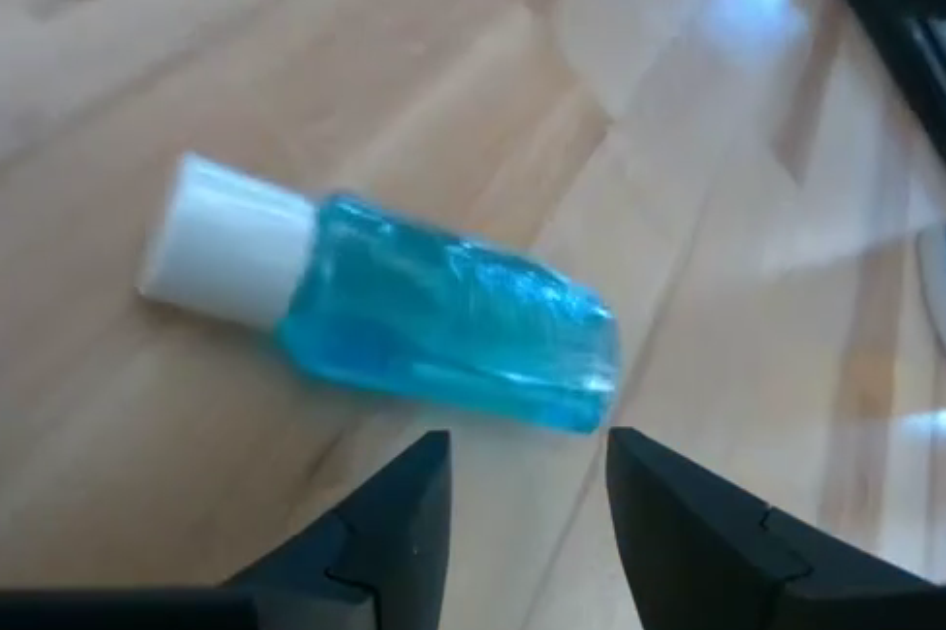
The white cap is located 0.06 metres from the end effector's fingertips.
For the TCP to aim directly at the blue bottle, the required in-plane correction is 0.02 metres left and 0.02 metres up.
